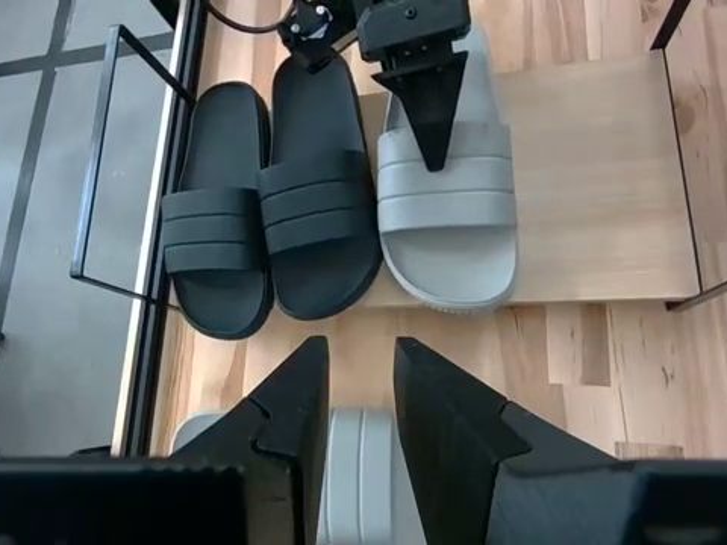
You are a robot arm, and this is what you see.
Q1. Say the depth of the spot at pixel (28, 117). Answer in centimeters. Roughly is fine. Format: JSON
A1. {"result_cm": 193}

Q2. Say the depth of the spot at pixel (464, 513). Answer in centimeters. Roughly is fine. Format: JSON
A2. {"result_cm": 7}

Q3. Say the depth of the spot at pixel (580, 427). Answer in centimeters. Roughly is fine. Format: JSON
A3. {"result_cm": 39}

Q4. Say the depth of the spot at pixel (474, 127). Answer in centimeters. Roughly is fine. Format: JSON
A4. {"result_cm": 34}

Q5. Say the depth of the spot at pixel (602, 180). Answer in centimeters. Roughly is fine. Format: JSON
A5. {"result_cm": 39}

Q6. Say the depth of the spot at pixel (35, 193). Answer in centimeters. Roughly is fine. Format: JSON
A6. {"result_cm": 182}

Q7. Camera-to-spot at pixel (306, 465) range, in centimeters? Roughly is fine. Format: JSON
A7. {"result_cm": 6}

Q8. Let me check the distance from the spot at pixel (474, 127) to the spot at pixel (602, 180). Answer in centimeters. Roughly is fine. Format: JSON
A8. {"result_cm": 12}

